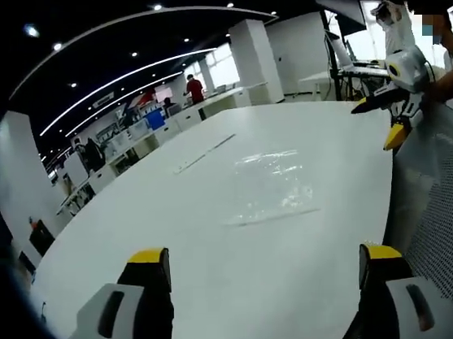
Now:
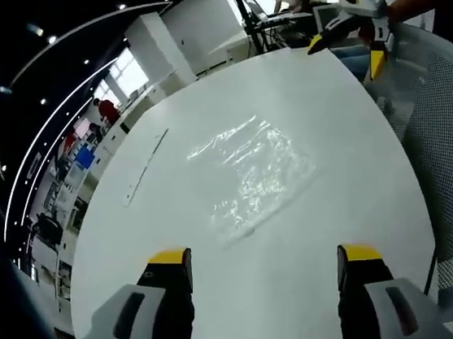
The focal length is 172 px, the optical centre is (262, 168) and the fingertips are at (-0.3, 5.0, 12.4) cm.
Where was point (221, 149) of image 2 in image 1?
[263, 165]
